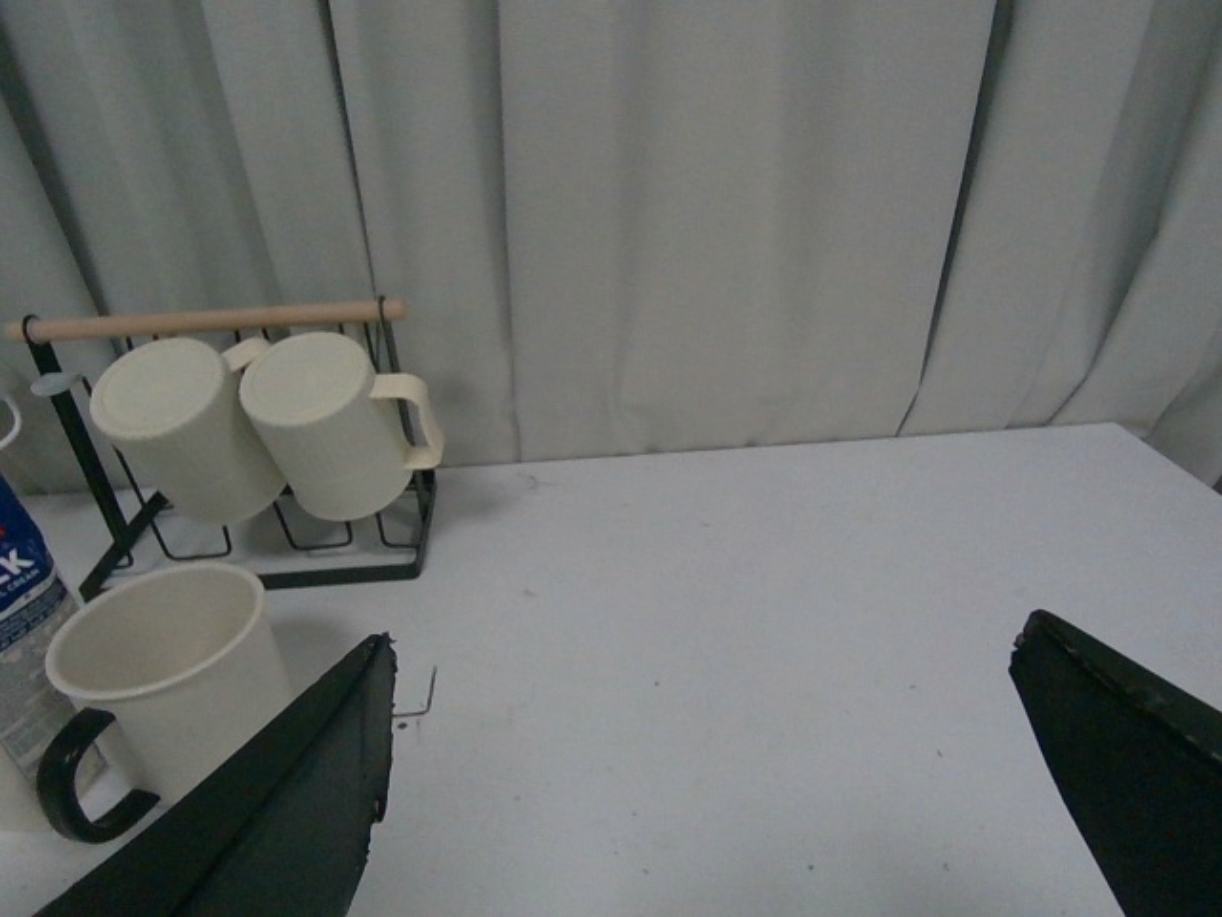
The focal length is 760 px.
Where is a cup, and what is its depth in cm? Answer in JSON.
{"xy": [316, 400], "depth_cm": 42.8}
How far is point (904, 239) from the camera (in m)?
0.56
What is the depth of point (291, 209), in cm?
50.0
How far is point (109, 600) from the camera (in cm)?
37.9
